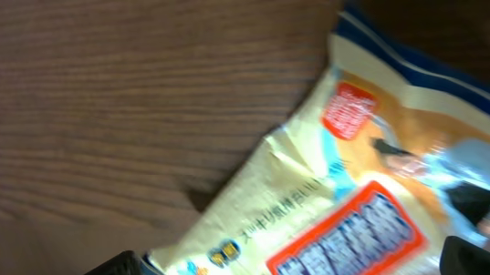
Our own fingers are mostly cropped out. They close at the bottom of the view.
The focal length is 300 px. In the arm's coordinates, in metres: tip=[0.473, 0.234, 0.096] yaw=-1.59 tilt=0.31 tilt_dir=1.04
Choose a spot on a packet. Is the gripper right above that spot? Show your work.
Packet: at (408, 160)
Where the gripper would land: (327, 175)
Gap right in the image: about 0.041 m
Gap up in the image: about 0.025 m
Image right, in the arm's axes = (cos(yaw), sin(yaw)) = (cos(-1.59), sin(-1.59)) = (-0.019, -1.000)
Image up, in the arm's axes = (-sin(yaw), cos(yaw)) = (1.000, -0.019)
Move = gap right * image right + gap up * image up = 0.041 * (-0.019, -1.000) + 0.025 * (1.000, -0.019) = (0.024, -0.041) m
New position = tip + move = (0.473, 0.234) + (0.024, -0.041) = (0.497, 0.193) m
Length of the move = sqrt(0.024^2 + (-0.041)^2) = 0.048 m
Lined up (within 0.02 m)? 0.048 >= 0.02, so no
